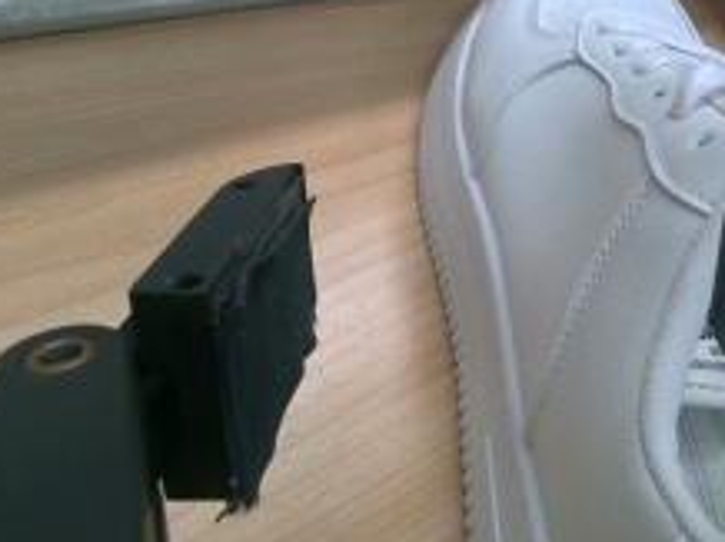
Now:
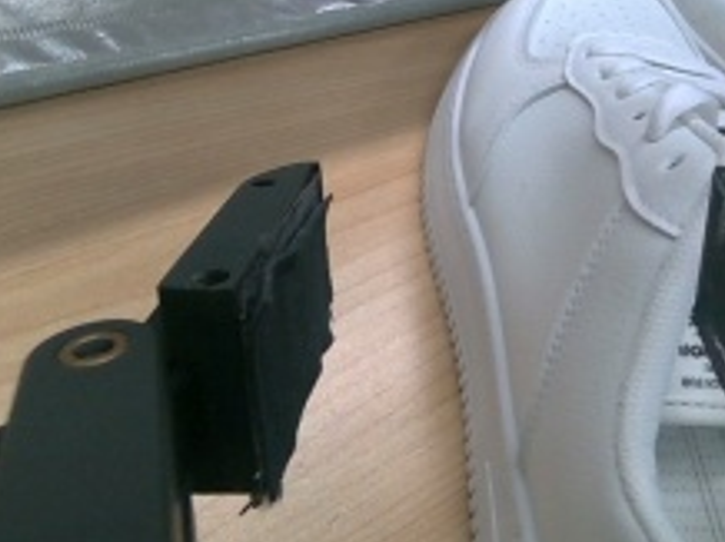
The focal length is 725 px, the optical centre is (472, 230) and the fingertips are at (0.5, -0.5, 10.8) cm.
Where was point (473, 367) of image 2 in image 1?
[471, 341]
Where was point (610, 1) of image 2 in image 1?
out of view
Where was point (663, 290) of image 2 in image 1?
[693, 267]
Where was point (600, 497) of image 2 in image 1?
[622, 472]
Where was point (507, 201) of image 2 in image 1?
[515, 173]
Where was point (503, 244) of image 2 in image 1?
[510, 216]
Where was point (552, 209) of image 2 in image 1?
[565, 183]
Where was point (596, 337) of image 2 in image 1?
[620, 312]
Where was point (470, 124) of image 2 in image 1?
[474, 95]
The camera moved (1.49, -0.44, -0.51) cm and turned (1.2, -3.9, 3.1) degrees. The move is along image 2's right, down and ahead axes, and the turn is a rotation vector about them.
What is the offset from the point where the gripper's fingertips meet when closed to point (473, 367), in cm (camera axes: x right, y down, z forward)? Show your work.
In image 1: (471, 341)
Lens distortion: small
With the camera's turn undone = (471, 341) rotated by (-1.2, 3.9, -3.1) degrees = (527, 355)
Disparity in x = 527 − 473 = 54 px
Pixels from centre = 527 − 472 = 55 px
Depth = (focal length × move right − pixels from centre × move ahead) ÷ disparity = (725 × 1.49 − 55 × (-0.51)) ÷ 54 = (1080.25 − (-28.05)) ÷ 54 = 1108.3 ÷ 54 = 20.5 cm
Right of the camera = (x − centre x) × depth ÷ focal length = (473 − 472) × 20.5 ÷ 725 = 0.0 cm
Down from the camera = (y − centre y) × depth ÷ focal length = (367 − 230) × 20.5 ÷ 725 = 3.9 cm
Offset = (right, down, depth) − fingertips = (0.0, 3.9, 20.5) − (0.5, -0.5, 10.8) = (-0.5, 4.4, 9.7) cm
Between the fingers? no
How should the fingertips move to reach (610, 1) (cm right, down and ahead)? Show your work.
In image 1: out of view, so can't triangulate
Depth ≈ 26.6 cm
Right of the camera = (x − centre x) × depth ÷ focal length = (610 − 472) × 26.6 ÷ 725 = 5.1 cm
Down from the camera = (y − centre y) × depth ÷ focal length = (1 − 230) × 26.6 ÷ 725 = -8.4 cm
Offset = (right, down, depth) − fingertips = (5.1, -8.4, 26.6) − (0.5, -0.5, 10.8) = (4.6, -7.9, 15.8) cm
Between the fingers? no
